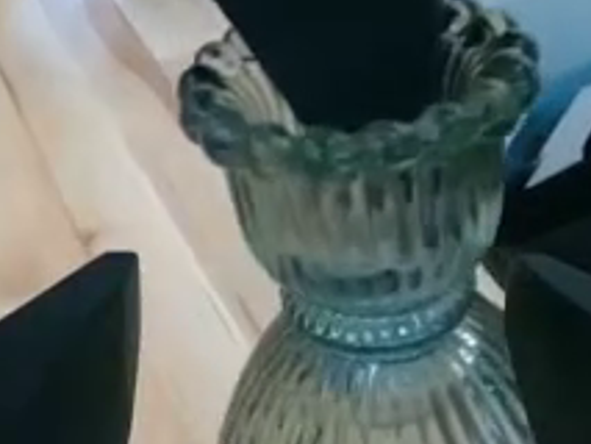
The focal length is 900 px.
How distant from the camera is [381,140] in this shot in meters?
0.100

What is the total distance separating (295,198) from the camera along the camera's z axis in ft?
0.338

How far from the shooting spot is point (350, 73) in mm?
100

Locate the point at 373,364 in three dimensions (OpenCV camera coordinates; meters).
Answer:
(0.010, 0.019, 0.123)

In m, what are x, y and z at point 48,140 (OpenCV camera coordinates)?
(-0.117, -0.039, 0.416)

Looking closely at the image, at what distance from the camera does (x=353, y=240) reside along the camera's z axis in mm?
105

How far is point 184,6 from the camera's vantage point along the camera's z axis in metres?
0.517

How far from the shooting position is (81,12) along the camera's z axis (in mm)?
482

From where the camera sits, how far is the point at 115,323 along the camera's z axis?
9.1 centimetres

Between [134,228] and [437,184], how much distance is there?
1.031ft

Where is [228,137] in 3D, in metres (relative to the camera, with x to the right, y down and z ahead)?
(-0.008, -0.010, 0.105)

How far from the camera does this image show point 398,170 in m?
0.099

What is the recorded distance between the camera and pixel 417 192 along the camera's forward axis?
10.2cm

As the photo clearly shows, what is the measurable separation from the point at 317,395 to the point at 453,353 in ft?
0.064

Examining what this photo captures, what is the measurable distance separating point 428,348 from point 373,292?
0.050 ft
